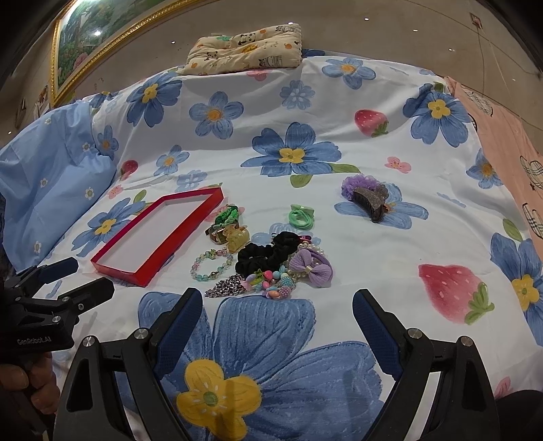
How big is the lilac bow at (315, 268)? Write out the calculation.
Physical size ≈ 5.1 cm
Edges: (294, 254), (330, 278)
Size in pixels = √((330 - 294)² + (278 - 254)²) = 43 px
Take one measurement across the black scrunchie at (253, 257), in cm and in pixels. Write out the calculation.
Physical size ≈ 8.7 cm
Edges: (235, 266), (298, 244)
Size in pixels = √((298 - 235)² + (266 - 244)²) = 67 px
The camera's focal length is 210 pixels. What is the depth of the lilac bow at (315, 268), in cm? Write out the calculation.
Depth = focal length · physical size / size in pixels = 210 · 5.1 / 43 = 24.9 cm
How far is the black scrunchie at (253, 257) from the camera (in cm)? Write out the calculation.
Depth = focal length · physical size / size in pixels = 210 · 8.7 / 67 = 27.3 cm
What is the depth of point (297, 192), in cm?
42.8
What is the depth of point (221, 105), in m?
0.580
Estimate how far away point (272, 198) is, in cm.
41.7
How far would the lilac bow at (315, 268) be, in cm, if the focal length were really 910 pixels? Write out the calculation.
Depth = focal length · physical size / size in pixels = 910 · 5.1 / 43 = 107.9 cm
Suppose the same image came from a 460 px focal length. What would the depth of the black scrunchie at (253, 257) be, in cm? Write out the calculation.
Depth = focal length · physical size / size in pixels = 460 · 8.7 / 67 = 59.7 cm
